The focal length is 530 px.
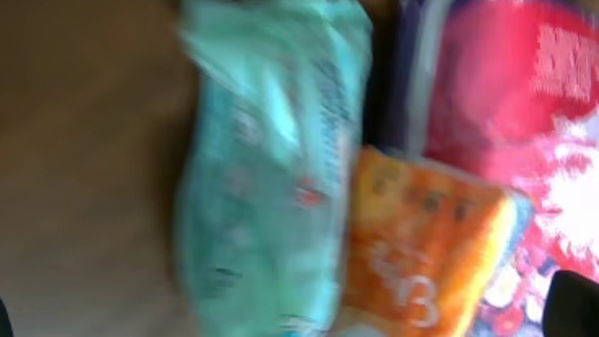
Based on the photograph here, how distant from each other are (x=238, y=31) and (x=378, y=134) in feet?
0.29

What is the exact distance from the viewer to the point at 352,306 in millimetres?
153

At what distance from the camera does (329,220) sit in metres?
0.15

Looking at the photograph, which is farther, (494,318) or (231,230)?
(494,318)

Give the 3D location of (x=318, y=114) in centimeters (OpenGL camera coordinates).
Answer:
(0.5, 1.5, -14.5)

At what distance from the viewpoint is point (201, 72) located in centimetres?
16.6

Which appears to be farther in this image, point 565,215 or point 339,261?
point 565,215

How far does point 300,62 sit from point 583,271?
12.8cm

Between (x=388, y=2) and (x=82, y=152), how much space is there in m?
0.13

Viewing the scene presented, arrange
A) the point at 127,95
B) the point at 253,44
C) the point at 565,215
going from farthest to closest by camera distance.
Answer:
the point at 565,215 > the point at 127,95 > the point at 253,44

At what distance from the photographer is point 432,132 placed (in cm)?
17.5

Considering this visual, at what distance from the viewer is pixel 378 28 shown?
20.3cm

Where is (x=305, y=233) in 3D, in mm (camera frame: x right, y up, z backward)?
(1, -17, -143)

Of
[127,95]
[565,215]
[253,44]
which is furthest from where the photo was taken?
[565,215]

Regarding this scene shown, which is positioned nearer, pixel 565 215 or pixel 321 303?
pixel 321 303

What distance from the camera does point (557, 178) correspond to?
0.17 meters

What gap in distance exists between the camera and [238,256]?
0.14m

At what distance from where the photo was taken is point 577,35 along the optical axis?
0.18m

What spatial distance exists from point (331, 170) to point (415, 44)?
0.211 feet

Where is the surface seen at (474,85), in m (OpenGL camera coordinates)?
(0.054, 0.026, -0.165)

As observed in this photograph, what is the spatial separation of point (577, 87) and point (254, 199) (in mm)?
113

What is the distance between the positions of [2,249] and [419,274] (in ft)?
0.37

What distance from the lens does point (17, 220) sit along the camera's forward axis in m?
0.14
